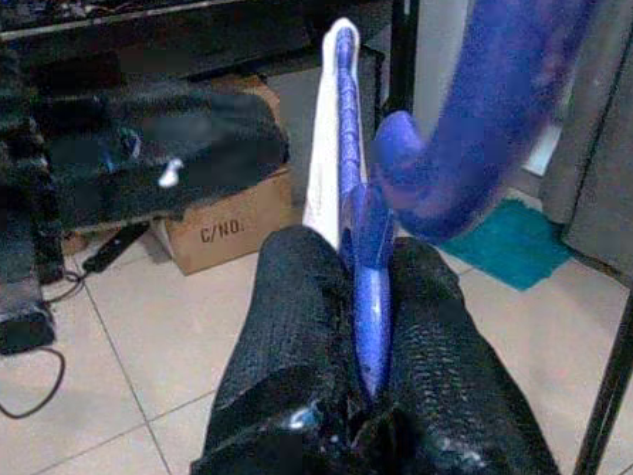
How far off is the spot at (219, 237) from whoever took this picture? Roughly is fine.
1.37 metres.

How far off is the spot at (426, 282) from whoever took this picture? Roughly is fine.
0.08 metres.

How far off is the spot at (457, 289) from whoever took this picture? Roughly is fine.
0.08 metres.

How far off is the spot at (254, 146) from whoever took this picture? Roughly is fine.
0.16 metres.

